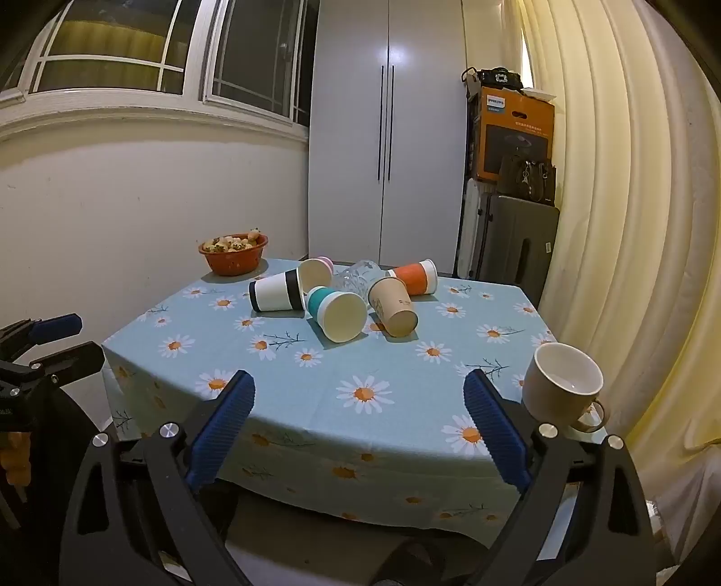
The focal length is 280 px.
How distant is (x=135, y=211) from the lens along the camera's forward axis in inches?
23.12

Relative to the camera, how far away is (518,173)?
1.029 metres

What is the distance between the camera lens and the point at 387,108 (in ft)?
4.613

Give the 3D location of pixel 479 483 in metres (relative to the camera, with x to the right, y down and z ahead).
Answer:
(0.133, 0.202, 0.232)

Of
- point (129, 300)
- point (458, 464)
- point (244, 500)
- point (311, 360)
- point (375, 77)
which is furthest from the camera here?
point (375, 77)

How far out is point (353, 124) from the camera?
4.896ft

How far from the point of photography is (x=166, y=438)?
0.060 m

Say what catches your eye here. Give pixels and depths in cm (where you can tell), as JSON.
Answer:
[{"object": "black-banded white cup", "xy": [276, 292], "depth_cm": 45.6}, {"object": "daisy tablecloth", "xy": [406, 361], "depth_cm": 37.0}, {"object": "beige mug", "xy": [562, 386]}, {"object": "clear glass", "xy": [354, 275]}, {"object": "brown cup", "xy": [393, 305], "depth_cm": 41.2}, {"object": "orange-sleeved cup", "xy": [415, 276], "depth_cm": 52.6}]

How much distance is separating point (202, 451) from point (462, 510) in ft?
1.164

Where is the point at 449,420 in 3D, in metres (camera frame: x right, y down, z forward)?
(0.101, 0.132, 0.271)

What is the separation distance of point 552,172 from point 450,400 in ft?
4.319

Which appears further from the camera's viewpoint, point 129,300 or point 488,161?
point 488,161

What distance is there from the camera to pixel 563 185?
96.9 cm

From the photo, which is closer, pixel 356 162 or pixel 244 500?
pixel 244 500

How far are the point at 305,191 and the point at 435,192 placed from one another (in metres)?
0.863

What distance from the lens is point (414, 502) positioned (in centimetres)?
27.4

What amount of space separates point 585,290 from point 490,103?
101.3cm

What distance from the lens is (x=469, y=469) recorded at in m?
0.226
